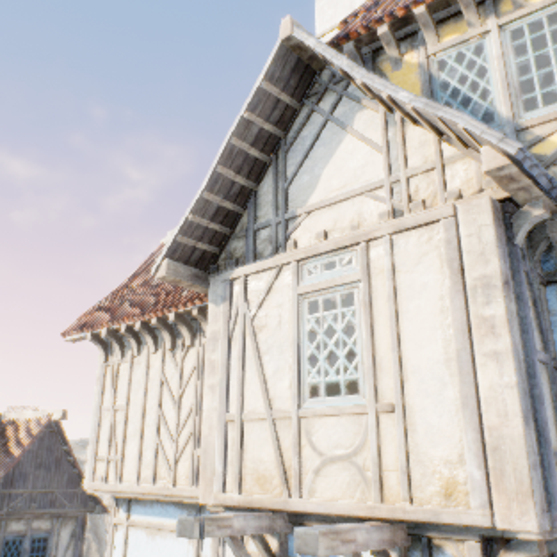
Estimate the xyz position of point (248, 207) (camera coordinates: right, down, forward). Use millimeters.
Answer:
(-466, -1062, 8330)

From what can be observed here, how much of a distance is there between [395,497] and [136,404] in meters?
6.16

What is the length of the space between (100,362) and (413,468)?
7.90m

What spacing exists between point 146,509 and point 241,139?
698 cm

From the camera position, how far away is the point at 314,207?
24.6ft

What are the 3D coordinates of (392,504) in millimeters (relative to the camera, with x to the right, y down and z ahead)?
(1064, 2141, 5625)

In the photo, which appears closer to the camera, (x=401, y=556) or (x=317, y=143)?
(x=401, y=556)

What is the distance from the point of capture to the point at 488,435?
5234 mm

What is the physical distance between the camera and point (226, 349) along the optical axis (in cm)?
758

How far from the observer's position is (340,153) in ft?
24.5

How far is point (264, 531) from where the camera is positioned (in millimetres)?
6214

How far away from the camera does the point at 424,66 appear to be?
7.24 m

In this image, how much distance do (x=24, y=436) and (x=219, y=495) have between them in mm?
13148

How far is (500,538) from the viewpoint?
5428 millimetres

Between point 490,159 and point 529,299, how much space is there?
1.56 metres

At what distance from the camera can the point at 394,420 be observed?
5842 mm

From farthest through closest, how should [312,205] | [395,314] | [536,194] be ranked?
1. [312,205]
2. [395,314]
3. [536,194]

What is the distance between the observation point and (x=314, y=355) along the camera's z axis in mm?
6678

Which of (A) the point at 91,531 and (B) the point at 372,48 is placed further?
(A) the point at 91,531

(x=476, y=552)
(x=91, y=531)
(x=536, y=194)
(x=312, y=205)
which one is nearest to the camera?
(x=476, y=552)

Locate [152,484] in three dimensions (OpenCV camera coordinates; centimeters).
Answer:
(-215, 345, 962)

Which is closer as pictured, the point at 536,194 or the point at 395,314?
the point at 536,194

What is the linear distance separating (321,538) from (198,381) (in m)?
5.16
